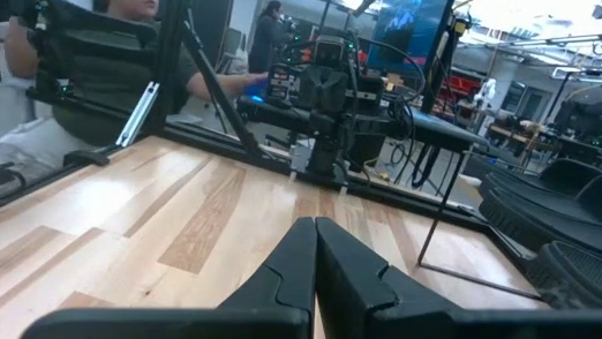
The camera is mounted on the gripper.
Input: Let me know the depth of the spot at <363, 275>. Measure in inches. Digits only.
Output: 2.8
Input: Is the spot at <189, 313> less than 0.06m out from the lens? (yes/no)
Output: Yes
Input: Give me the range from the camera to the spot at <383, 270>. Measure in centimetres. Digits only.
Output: 7.4
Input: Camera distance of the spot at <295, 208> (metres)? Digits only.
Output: 0.648
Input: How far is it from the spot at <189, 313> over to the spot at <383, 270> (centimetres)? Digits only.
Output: 4.7
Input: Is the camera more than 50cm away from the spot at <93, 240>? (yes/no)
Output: No
